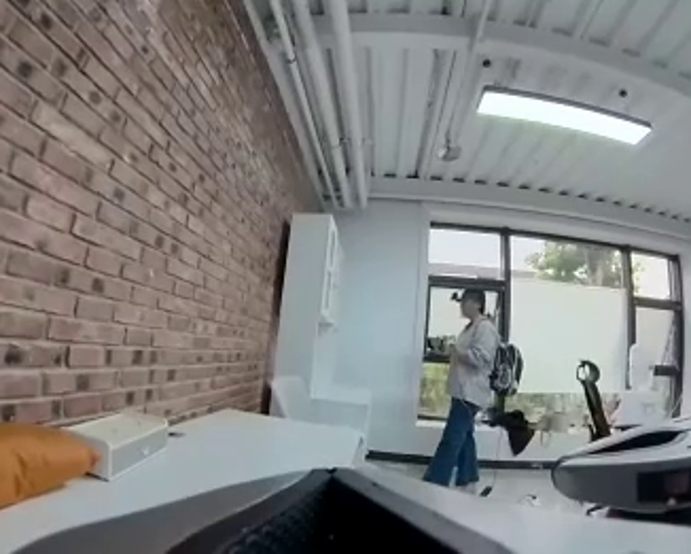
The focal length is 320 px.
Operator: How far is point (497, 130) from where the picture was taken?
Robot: The camera is 101.1 in from point (497, 130).
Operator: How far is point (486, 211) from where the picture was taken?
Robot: The camera is 140.1 in from point (486, 211).
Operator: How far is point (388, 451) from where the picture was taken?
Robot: The camera is 115.6 in from point (388, 451).
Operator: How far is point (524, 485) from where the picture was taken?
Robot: The camera is 96.3 in from point (524, 485).
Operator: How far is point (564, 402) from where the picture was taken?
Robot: The camera is 129.5 in from point (564, 402).
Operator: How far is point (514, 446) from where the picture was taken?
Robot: The camera is 111.6 in from point (514, 446).
